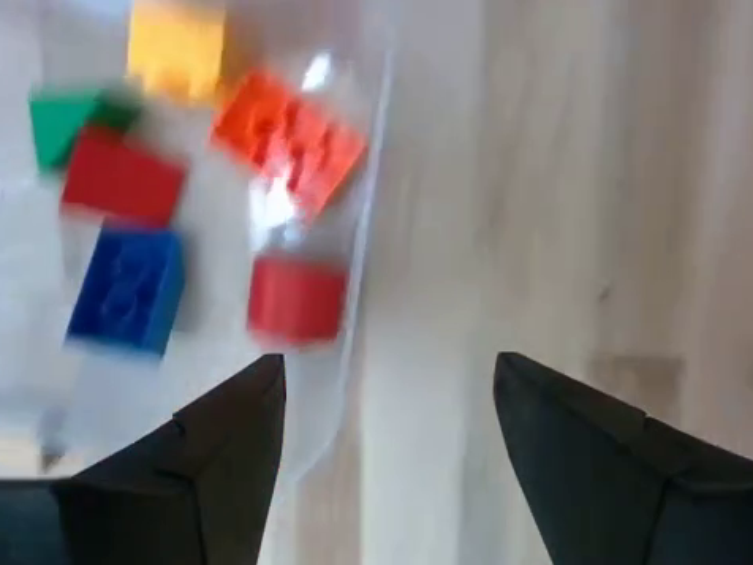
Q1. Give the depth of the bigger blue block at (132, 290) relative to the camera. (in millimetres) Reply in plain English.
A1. The distance between the lens and the bigger blue block at (132, 290) is 197 millimetres.

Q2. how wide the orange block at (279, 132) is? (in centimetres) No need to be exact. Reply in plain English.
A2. The true width of the orange block at (279, 132) is 3 centimetres.

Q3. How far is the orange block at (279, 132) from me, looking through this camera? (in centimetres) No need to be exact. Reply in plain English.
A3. The range from the camera to the orange block at (279, 132) is 18 centimetres.

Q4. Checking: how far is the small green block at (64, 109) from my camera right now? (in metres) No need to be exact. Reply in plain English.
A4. The small green block at (64, 109) lies at roughly 0.18 metres from the camera.

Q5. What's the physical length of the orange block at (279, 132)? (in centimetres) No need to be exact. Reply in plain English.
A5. The maximum extent of the orange block at (279, 132) is roughly 5 centimetres.

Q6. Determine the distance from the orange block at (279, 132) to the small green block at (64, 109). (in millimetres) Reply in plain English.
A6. Measured in 3D, the distance from the orange block at (279, 132) to the small green block at (64, 109) is 77 millimetres.

